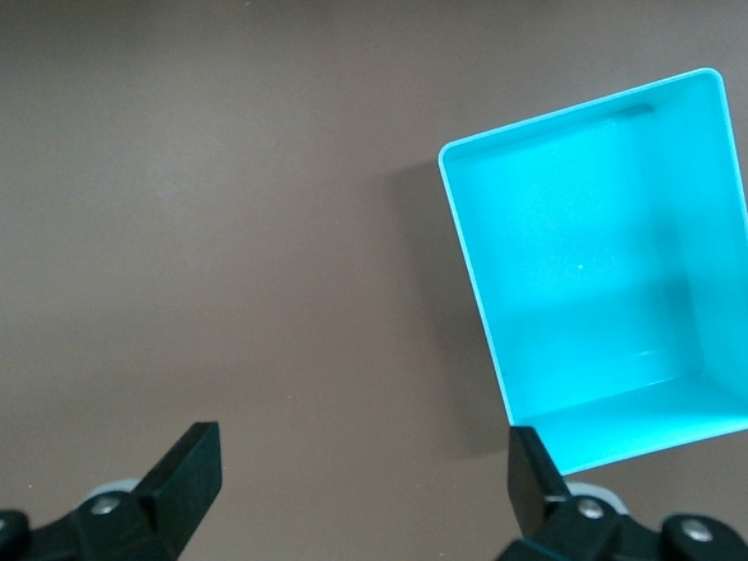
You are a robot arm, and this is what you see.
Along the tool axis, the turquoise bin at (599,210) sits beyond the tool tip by 36.0 cm.
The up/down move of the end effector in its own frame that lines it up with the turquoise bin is 6.8 cm up.
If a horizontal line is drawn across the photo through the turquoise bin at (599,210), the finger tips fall below it.
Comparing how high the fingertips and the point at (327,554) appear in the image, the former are higher.
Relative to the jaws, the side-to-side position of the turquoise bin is 22.3 cm right.
